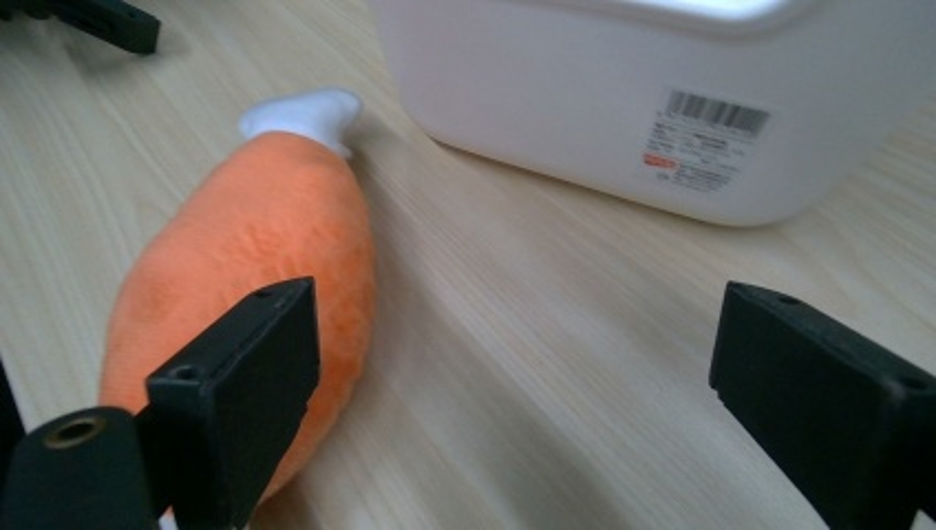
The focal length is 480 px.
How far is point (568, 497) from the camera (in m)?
0.142
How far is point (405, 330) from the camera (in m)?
0.173
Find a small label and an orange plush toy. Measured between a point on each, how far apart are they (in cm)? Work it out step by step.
Small label: at (707, 129), depth ≈ 13.2 cm
Orange plush toy: at (268, 226), depth ≈ 14.1 cm
Offset across the image ≈ 12.8 cm
Depth offset = 14.1 - 13.2 = 0.9 cm
Straight-line distance = sqrt(offset across the image^2 + depth offset^2) = sqrt(12.8^2 + 0.9^2) = 12.8 cm
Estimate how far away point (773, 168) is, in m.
0.136
